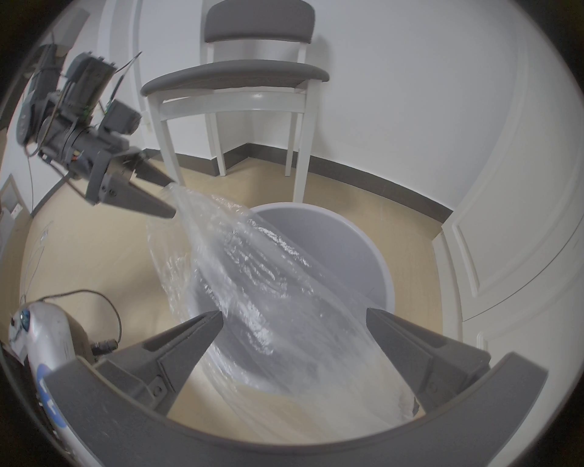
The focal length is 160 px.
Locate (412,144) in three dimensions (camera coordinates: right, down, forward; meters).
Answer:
(0.516, -0.383, 0.509)

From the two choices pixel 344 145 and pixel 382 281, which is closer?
pixel 382 281

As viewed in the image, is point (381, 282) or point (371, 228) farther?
point (371, 228)

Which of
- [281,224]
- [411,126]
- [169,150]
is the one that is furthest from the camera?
[411,126]

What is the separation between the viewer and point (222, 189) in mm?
650

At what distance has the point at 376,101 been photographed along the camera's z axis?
464 mm

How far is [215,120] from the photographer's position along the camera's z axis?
523mm

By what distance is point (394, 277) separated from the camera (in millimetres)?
432

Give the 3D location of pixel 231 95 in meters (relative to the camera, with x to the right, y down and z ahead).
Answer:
(-0.113, -0.263, 0.225)

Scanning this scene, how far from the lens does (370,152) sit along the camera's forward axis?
2.041 ft

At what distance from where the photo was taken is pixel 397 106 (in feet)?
1.44

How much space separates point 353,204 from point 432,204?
1.453ft

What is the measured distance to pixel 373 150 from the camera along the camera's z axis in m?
0.61

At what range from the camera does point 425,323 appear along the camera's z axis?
1.082 feet

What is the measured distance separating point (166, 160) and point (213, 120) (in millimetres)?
367

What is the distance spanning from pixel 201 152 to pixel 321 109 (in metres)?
0.60

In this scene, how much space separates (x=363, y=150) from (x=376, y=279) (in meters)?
0.67

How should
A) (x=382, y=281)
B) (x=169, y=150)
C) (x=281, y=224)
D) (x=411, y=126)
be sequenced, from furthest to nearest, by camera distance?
(x=411, y=126) → (x=169, y=150) → (x=281, y=224) → (x=382, y=281)

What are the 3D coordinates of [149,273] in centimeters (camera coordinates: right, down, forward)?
(-42.4, 11.9, 36.1)

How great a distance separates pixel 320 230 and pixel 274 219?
0.243ft

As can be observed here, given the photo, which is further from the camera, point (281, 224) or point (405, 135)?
point (405, 135)

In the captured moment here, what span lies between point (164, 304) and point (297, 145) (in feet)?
2.81

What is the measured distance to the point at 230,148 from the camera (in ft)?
2.38
